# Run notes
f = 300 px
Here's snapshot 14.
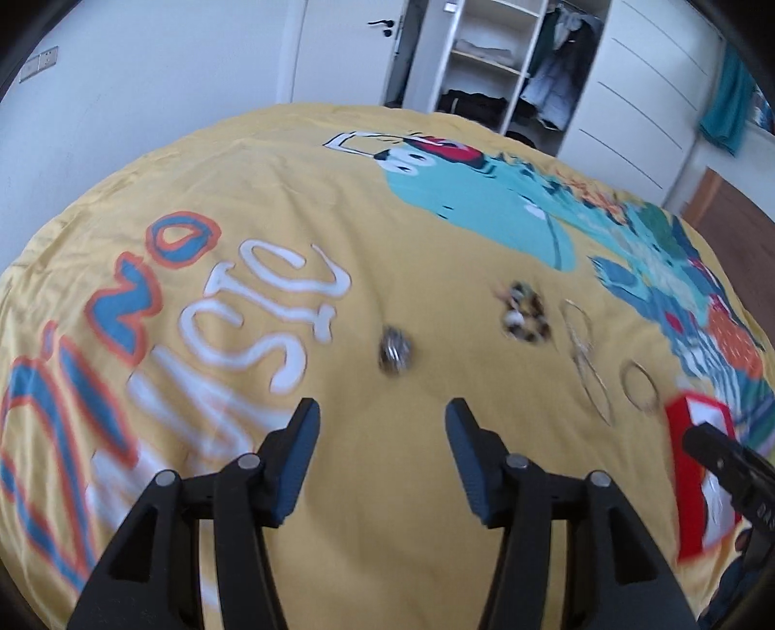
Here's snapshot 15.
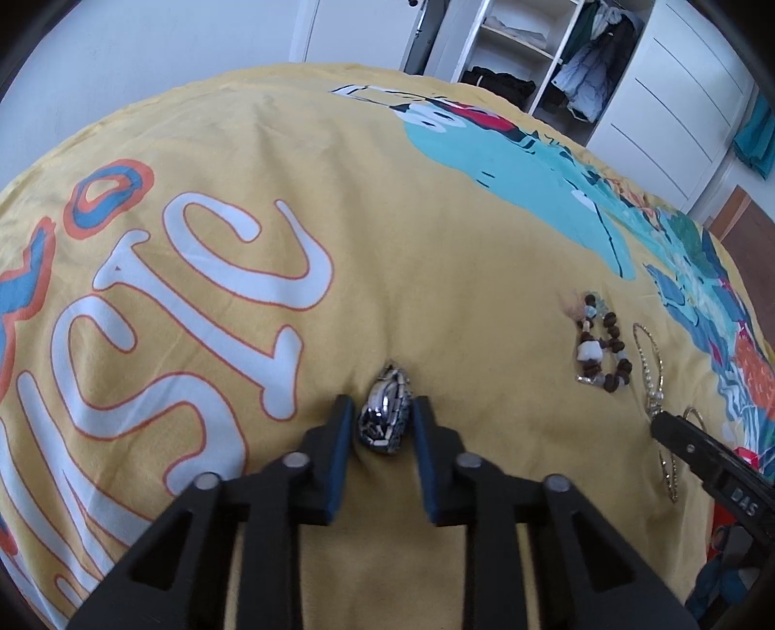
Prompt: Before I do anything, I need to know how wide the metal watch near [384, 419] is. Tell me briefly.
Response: It measures about 0.7 inches.

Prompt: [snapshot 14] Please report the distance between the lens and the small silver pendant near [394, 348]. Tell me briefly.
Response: Approximately 8.8 inches.

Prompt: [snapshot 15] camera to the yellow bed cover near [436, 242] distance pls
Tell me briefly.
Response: Around 6.5 inches.

